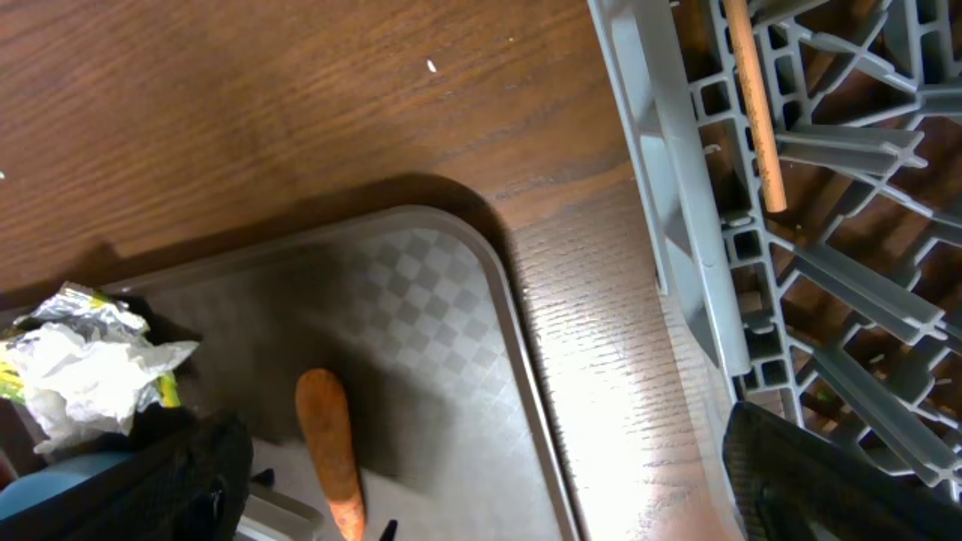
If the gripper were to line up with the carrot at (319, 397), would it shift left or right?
Left, that's it.
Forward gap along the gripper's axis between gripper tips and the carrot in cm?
15.4 cm forward.
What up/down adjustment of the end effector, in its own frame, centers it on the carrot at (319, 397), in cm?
You'd move 11.5 cm down.
